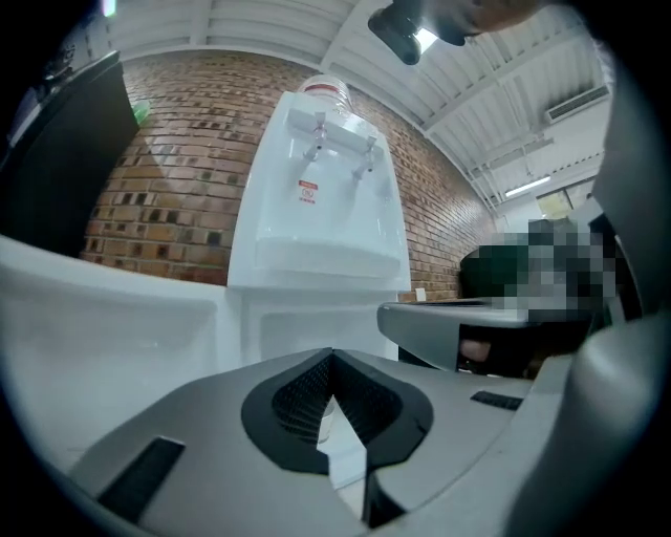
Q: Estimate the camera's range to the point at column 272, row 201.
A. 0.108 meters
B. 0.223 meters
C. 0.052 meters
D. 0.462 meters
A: B
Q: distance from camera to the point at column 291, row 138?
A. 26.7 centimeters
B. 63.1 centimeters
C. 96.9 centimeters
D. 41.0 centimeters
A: A
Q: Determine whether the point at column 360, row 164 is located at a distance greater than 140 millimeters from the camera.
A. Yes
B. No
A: A
